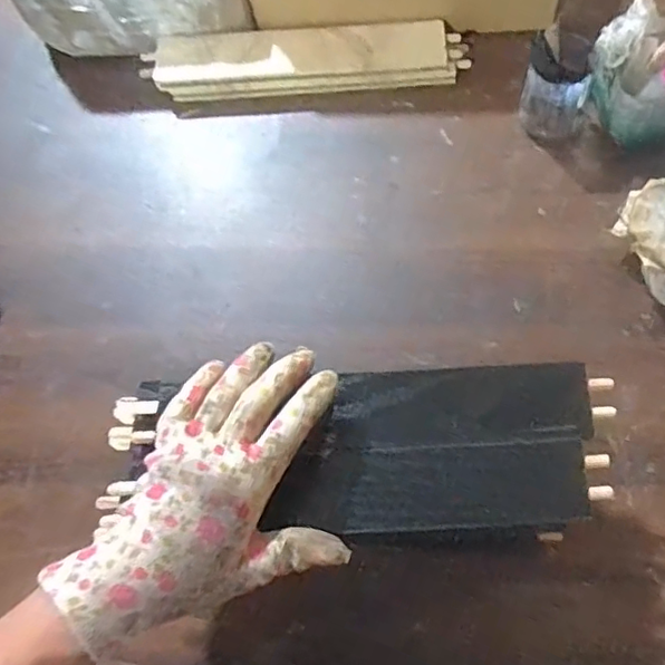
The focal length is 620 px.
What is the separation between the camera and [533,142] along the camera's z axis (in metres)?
0.60

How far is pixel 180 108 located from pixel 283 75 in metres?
0.11

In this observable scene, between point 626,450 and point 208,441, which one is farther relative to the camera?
point 626,450

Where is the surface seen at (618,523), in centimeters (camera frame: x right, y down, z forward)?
(22.9, 15.4, 46.7)

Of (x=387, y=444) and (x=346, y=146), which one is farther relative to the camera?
(x=346, y=146)

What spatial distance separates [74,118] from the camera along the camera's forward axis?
670 millimetres

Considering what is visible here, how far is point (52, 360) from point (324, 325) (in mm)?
230

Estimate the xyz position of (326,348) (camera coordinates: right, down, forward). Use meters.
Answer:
(-0.002, 0.014, 0.567)

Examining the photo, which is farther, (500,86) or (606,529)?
(500,86)

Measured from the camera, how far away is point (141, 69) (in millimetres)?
648

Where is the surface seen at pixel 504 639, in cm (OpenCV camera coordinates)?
(13.3, 23.4, 46.0)

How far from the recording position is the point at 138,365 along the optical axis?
22.74 inches

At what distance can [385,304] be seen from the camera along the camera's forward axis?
57.0cm

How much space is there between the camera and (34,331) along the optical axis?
604 mm

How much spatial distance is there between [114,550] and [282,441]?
0.10 metres

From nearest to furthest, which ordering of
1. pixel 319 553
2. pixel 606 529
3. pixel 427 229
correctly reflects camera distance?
pixel 319 553, pixel 606 529, pixel 427 229

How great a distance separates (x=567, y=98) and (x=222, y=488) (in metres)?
0.44

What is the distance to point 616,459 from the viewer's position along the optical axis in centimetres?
48.3

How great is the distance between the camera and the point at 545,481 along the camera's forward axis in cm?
37.8

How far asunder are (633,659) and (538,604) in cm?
7.8

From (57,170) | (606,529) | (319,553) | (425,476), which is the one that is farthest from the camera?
(57,170)

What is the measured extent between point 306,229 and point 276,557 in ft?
1.10

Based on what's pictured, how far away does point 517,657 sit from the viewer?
0.45m
